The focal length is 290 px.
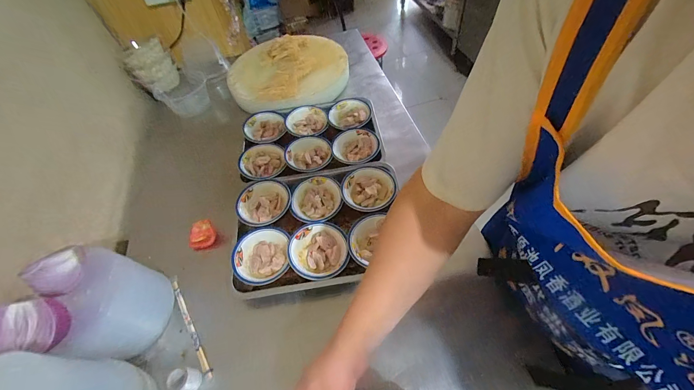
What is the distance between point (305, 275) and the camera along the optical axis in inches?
22.72

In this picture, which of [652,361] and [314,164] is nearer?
[652,361]

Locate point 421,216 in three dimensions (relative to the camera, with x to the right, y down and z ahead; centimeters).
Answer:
(8.9, 2.6, 35.2)

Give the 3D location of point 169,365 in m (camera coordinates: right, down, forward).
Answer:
(-0.331, 0.320, 0.550)

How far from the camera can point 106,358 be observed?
1.555 ft

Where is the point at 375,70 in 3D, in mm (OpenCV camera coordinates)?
(99, -434, 1024)

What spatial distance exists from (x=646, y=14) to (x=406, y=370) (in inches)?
21.26

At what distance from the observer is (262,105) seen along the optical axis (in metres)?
0.881

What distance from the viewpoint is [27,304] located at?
0.421 metres

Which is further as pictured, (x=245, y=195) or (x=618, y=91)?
(x=245, y=195)

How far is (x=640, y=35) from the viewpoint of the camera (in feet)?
0.522

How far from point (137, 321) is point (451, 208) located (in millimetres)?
580

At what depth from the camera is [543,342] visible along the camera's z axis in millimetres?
498

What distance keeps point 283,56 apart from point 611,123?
987 millimetres

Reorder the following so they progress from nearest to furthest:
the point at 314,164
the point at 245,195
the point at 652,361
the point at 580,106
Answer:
the point at 580,106, the point at 652,361, the point at 245,195, the point at 314,164

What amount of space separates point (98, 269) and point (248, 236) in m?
0.256

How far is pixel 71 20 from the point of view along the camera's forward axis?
0.944 m

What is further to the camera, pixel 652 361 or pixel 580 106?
pixel 652 361

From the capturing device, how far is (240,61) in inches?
40.12

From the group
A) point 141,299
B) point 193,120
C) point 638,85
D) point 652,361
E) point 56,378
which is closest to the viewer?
point 638,85

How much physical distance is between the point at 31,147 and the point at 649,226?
1.117m

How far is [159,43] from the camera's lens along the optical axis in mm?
1001

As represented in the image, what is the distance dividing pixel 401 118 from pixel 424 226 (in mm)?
595
